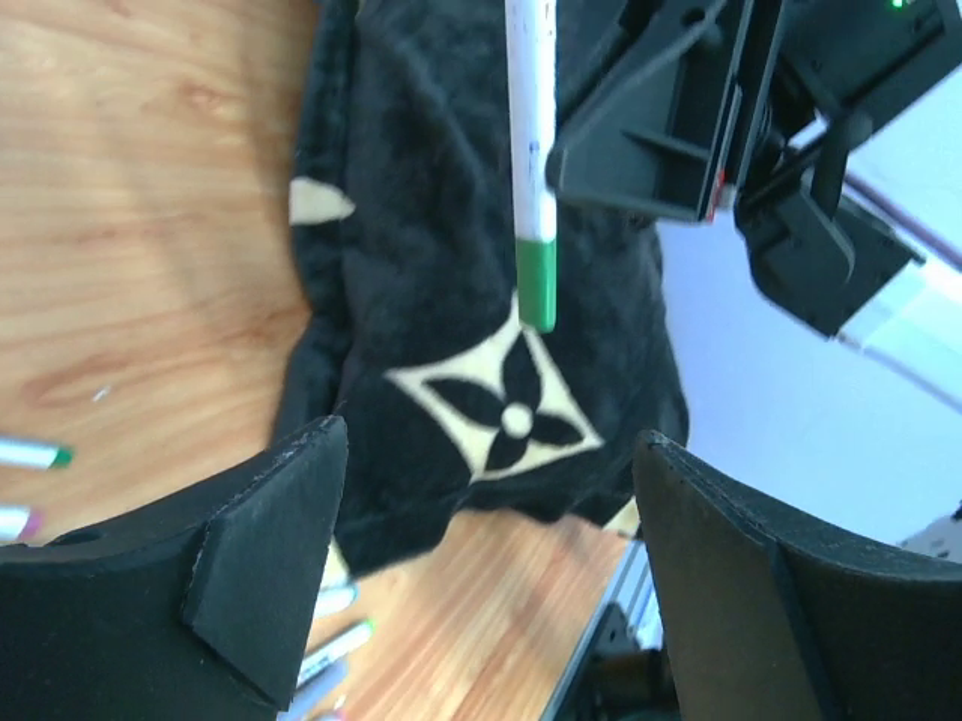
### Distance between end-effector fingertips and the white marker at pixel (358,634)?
The fingertips are 268 mm from the white marker at pixel (358,634).

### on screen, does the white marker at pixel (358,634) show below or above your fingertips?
The white marker at pixel (358,634) appears below the fingertips in the image.

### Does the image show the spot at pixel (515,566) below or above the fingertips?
In the image, the spot at pixel (515,566) is below the fingertips.

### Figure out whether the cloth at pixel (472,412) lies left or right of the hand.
Left, no doubt.

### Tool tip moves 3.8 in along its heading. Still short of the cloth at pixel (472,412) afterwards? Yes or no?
yes

